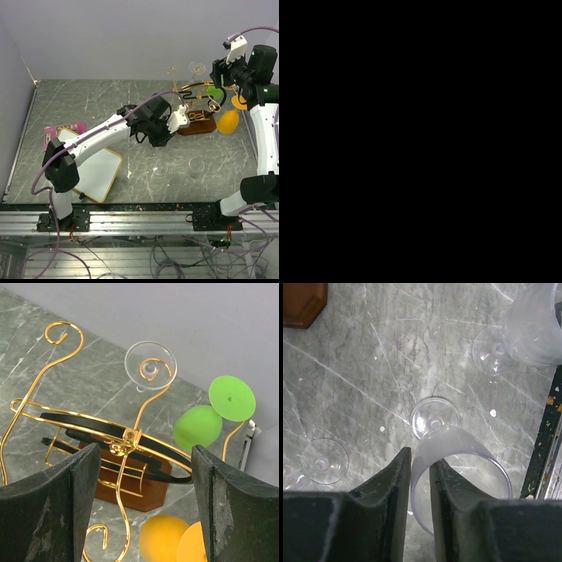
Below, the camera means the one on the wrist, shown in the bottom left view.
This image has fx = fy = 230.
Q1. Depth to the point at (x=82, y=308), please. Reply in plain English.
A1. The distance between the lens and the point at (x=82, y=308) is 56.3 cm.

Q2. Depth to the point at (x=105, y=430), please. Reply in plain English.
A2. The distance between the lens and the point at (x=105, y=430) is 24.4 cm.

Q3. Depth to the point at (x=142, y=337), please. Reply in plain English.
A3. The distance between the lens and the point at (x=142, y=337) is 56.5 cm.

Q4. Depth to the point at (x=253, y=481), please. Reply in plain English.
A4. The distance between the lens and the point at (x=253, y=481) is 8.3 cm.

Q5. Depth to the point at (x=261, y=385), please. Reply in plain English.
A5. The distance between the lens and the point at (x=261, y=385) is 51.3 cm.

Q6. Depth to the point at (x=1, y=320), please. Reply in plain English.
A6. The distance between the lens and the point at (x=1, y=320) is 58.7 cm.

